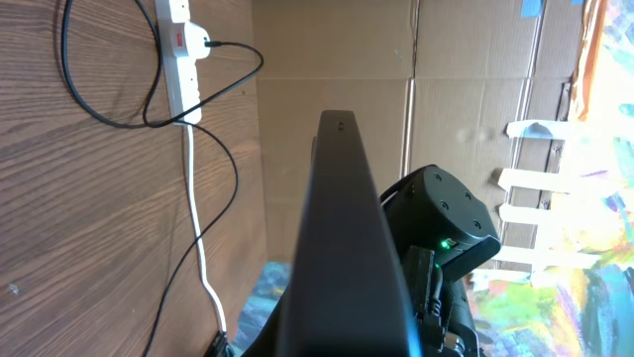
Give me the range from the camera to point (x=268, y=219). 106.2cm
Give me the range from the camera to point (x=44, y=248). 30.5cm
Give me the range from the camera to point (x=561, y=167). 91.7cm
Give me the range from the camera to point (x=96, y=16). 36.0cm
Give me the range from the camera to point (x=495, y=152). 92.4cm
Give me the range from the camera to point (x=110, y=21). 38.0cm
